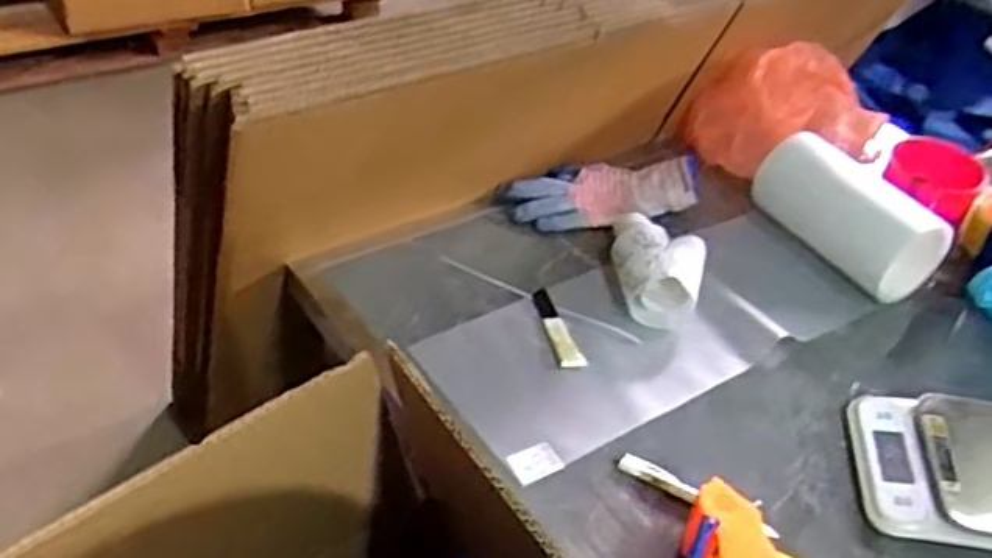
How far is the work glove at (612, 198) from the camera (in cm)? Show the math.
Endpoints: (509, 208), (696, 184)
Real size ≈ 20.6 cm
Size in the image = √((696 - 509)² + (208 - 184)²) = 189 px
Focal length ≈ 960 px
Depth = focal length · real size / size in the image = 960 · 20.6 / 189 = 104.6 cm
